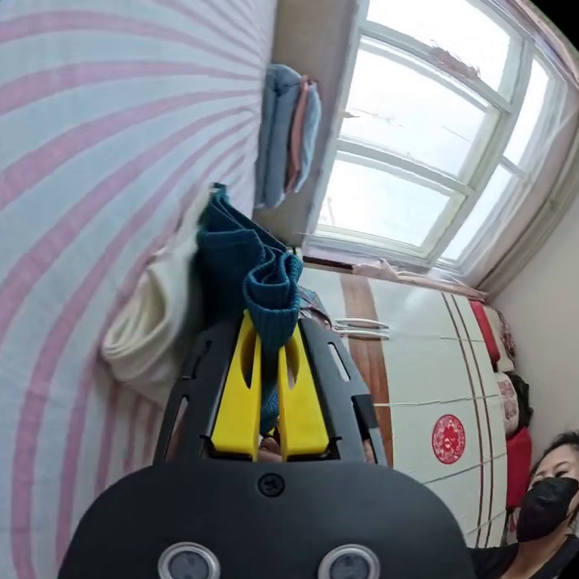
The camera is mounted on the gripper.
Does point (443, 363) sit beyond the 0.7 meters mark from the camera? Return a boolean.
True

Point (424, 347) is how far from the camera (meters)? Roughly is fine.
Around 1.6 meters.

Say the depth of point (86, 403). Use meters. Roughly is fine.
Around 0.1 meters.

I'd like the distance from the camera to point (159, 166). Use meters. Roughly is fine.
Around 0.2 meters.

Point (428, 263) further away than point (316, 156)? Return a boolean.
True

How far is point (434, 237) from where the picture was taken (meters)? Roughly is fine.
Around 2.3 meters.

